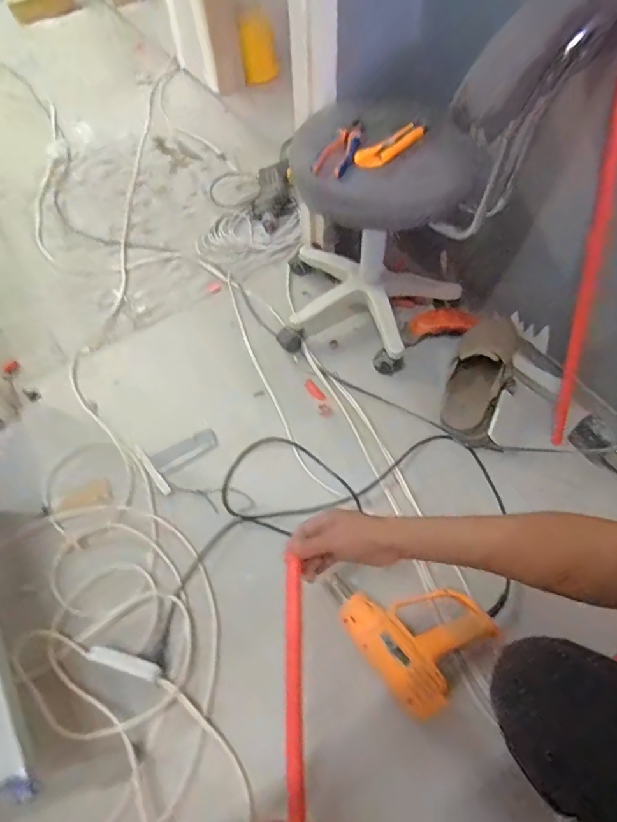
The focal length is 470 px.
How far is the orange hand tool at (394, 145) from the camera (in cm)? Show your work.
Opposite edges: (355, 165), (426, 129)
Physical span across the view ≈ 13.3 cm
Span in pixels = √((426 − 355)² + (165 − 129)²) = 80 px
Distance = focal length × physical span ÷ span in pixels = 470 × 13.3 ÷ 80 = 78.1 cm
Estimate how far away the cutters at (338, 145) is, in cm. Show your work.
Opposite edges: (360, 120), (316, 175)
Physical span across the view ≈ 11.9 cm
Span in pixels = √((360 − 316)² + (175 − 120)²) = 70 px
Distance = focal length × physical span ÷ span in pixels = 470 × 11.9 ÷ 70 = 79.9 cm
